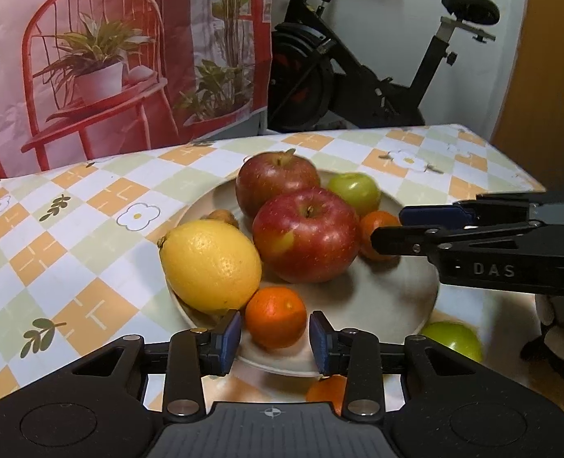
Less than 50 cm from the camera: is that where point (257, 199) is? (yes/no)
Yes
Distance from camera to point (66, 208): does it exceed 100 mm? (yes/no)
Yes
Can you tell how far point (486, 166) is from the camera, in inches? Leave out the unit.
15.0
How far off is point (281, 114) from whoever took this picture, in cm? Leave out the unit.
133.0
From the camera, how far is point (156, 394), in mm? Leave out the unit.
149
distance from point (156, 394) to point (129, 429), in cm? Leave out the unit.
12.4
